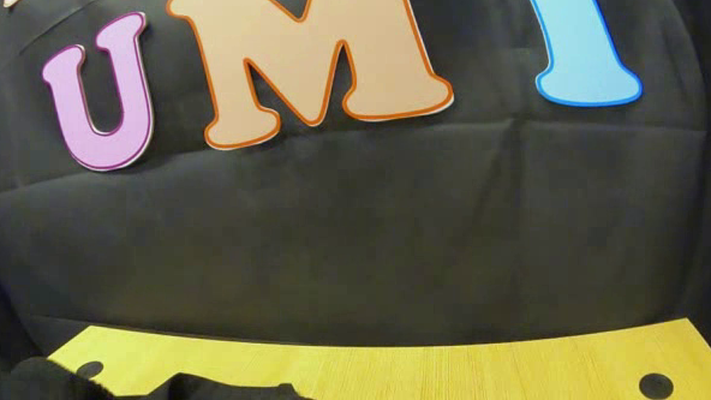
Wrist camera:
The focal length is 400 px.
Find the depth of the point at [187, 63]. Give it in centimetres. No need to be exact.
Answer: 56 cm
Say the depth of the point at [254, 370]. Give it in centimetres. No need to be exact.
Answer: 51 cm
I'd like to know the distance between the point at [264, 218] and the point at [297, 72]. Give it in centimetres. No need to be exact.
Answer: 25 cm
